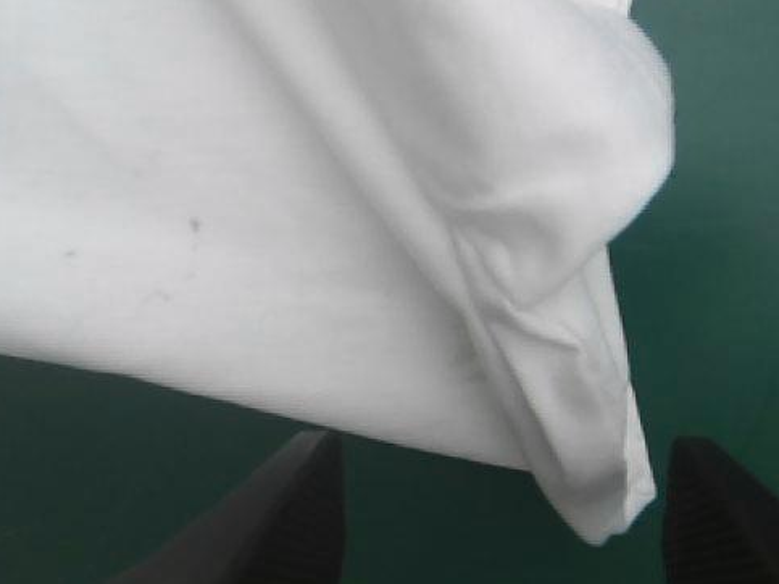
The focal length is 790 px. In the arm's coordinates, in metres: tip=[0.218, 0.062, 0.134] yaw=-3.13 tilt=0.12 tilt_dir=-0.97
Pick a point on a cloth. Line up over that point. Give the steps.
Cloth: at (315, 178)
Going straight down, the gripper lands at: (514, 394)
Gap right in the image ~ -0.044 m
Gap up in the image ~ 0.040 m
Image right, in the arm's axes = (cos(yaw), sin(yaw)) = (cos(-3.13), sin(-3.13)) = (-1.000, -0.012)
Image up, in the arm's axes = (-sin(yaw), cos(yaw)) = (0.012, -1.000)
Move = gap right * image right + gap up * image up = -0.044 * (-1.000, -0.012) + 0.040 * (0.012, -1.000) = (0.044, -0.039) m
New position = tip + move = (0.218, 0.062) + (0.044, -0.039) = (0.262, 0.023) m
Length of the move = sqrt(0.044**2 + (-0.039)**2) = 0.059 m
Lined up to begin with (within 0.02 m)? 0.059 >= 0.02, so no
